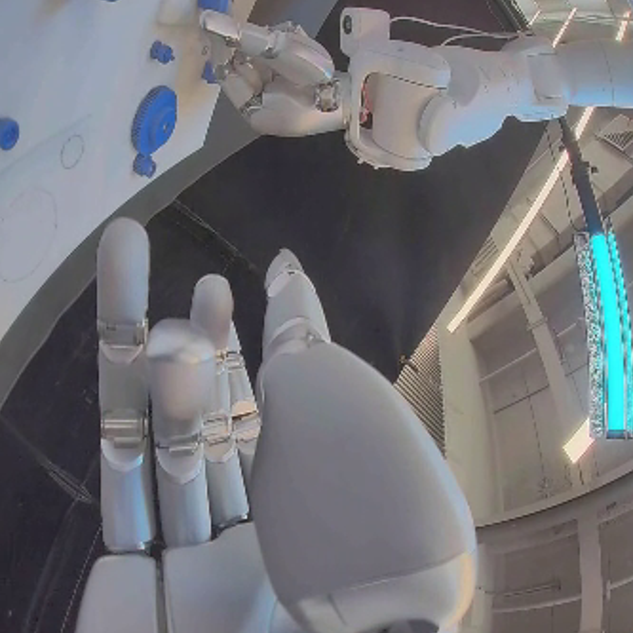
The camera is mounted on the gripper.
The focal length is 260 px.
[INFO] distance camera to the spot at <504, 320>: 2.630 m
[INFO] depth to the spot at <432, 384>: 1.690 m
[INFO] the spot at <512, 310> rearward offset from the spot at <164, 141>: 2.361 m
[INFO] more distant: the spot at <240, 242> or the spot at <101, 192>: The spot at <240, 242>
[INFO] the spot at <73, 329> observed depth: 0.523 m
[INFO] the spot at <432, 384> → the spot at <73, 329> length: 1.944 m
